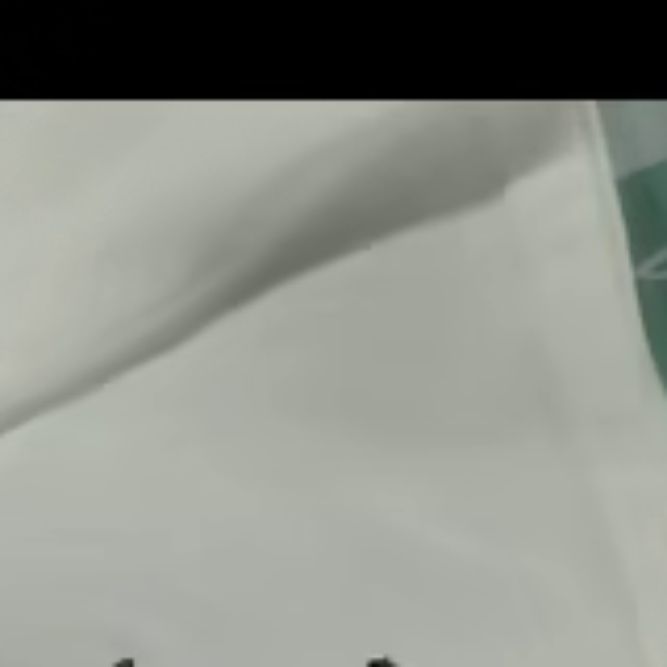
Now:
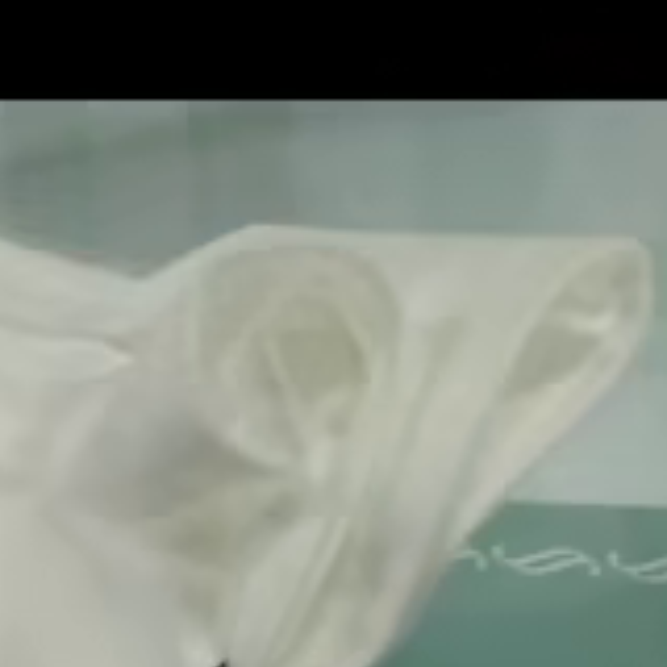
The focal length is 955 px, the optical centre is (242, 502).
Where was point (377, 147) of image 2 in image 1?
out of view
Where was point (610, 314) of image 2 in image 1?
out of view
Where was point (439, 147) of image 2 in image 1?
out of view
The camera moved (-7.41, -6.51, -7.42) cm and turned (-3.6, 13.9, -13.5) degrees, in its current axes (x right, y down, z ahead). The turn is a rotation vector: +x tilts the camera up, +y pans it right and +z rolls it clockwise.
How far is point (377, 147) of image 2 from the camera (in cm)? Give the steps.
In image 1: out of view, so can't triangulate
Estimated depth ≈ 31.1 cm
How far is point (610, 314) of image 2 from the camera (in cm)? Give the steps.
In image 1: out of view, so can't triangulate
Estimated depth ≈ 29.2 cm
